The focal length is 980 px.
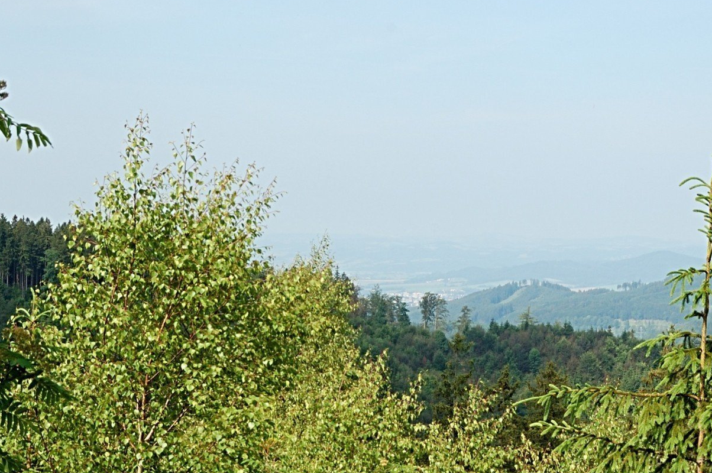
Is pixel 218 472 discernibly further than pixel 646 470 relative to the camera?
Yes

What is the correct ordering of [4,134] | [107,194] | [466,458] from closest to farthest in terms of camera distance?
[4,134] → [107,194] → [466,458]

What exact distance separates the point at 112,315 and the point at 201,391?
8.60 feet

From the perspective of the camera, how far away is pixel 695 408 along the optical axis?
12451 mm

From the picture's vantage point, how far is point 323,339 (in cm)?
4786

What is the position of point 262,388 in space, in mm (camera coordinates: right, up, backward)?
(-2537, -4185, -27046)

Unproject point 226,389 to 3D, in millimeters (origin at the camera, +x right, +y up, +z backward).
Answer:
(-2995, -3573, -23069)

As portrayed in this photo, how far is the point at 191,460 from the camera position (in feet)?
64.3

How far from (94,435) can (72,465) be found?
0.98 metres

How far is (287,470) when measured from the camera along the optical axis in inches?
851

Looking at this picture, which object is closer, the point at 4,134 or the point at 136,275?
the point at 4,134

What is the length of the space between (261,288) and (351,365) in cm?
1094

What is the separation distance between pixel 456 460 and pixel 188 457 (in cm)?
1258

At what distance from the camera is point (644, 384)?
19457 millimetres

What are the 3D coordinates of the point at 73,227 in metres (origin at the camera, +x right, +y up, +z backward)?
(-6.92, 0.20, -24.78)

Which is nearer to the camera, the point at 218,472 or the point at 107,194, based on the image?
the point at 218,472

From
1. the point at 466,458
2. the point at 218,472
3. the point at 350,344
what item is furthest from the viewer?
the point at 350,344

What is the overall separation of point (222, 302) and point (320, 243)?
3364 cm

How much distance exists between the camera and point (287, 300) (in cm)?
2775

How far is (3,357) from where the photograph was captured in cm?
812

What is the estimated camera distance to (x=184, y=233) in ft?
79.6

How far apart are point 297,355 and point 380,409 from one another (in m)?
6.75

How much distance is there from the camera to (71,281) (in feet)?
73.5
